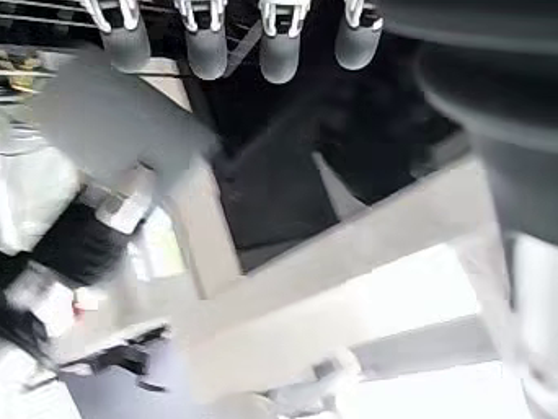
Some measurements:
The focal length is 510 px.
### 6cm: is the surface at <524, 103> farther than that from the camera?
Yes

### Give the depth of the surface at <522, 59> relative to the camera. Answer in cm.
From the lens, the surface at <522, 59> is about 8.0cm away.

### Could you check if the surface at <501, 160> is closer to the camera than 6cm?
No

